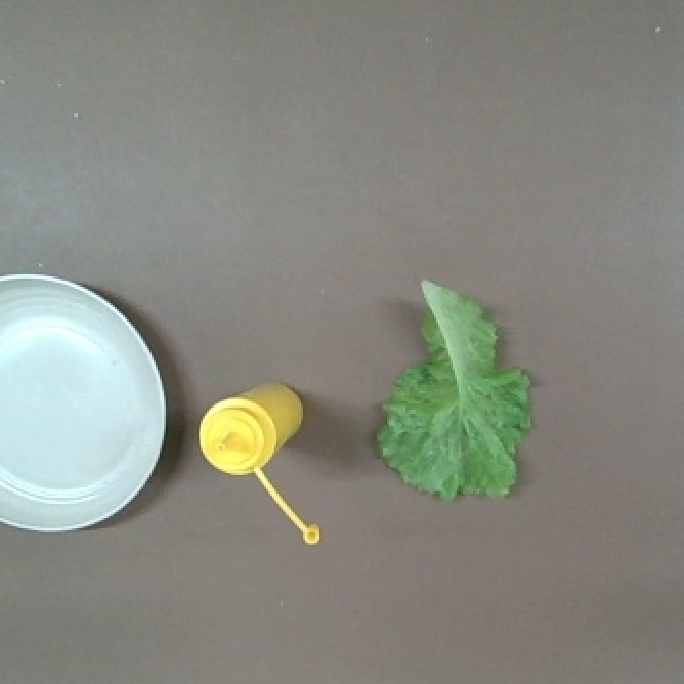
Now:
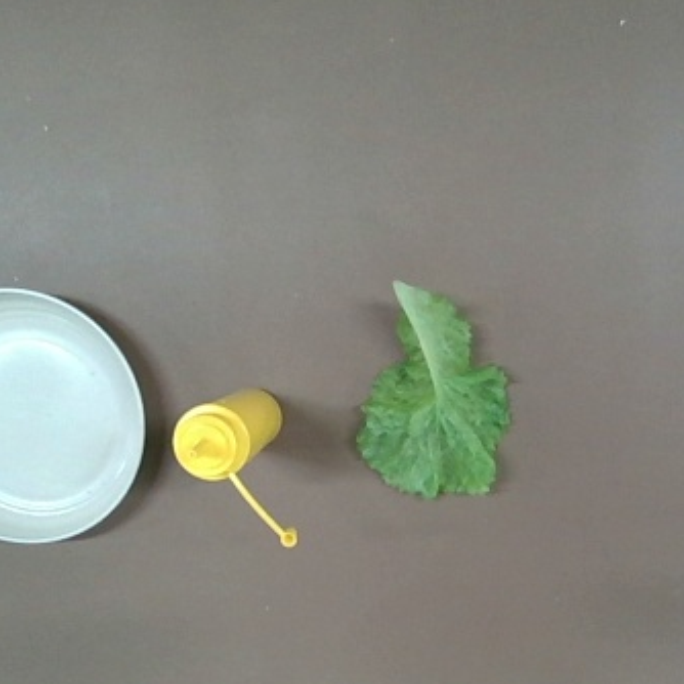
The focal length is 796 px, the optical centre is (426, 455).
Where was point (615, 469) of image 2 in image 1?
[634, 476]
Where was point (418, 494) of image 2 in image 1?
[437, 494]
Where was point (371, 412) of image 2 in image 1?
[393, 411]
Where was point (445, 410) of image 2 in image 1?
[467, 411]
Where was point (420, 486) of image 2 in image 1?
[440, 486]
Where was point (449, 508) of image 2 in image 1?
[467, 509]
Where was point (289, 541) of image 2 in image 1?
[312, 538]
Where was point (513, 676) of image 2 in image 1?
[524, 679]
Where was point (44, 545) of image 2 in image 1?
[59, 534]
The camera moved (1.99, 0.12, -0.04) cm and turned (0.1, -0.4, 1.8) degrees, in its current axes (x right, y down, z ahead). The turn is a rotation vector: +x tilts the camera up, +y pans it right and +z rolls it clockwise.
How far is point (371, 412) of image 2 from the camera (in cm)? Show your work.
Same point in image 1: (393, 411)
Lens distortion: small
Without the rotation = (393, 411) rotated by (-0.1, 0.4, -1.8) degrees = (397, 413)
Disparity in x = 397 - 371 = 26 px
Pixels from centre = 397 - 426 = -29 px
Depth = (focal length * move right - pixels from centre * move ahead) / disparity = (796 * 1.99 - (-29) * (-0.04)) / 26 = (1584.04 - 1.16) / 26 = 1582.88 / 26 = 60.9 cm
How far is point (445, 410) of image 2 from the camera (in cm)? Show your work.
Same point in image 1: (467, 411)
Lens distortion: small
Without the rotation = (467, 411) rotated by (-0.1, 0.4, -1.8) degrees = (471, 411)
Disparity in x = 471 - 445 = 26 px
Pixels from centre = 471 - 426 = 45 px
Depth = (focal length * move right - pixels from centre * move ahead) / disparity = (796 * 1.99 - 45 * (-0.04)) / 26 = (1584.04 - (-1.8)) / 26 = 1585.84 / 26 = 61.0 cm
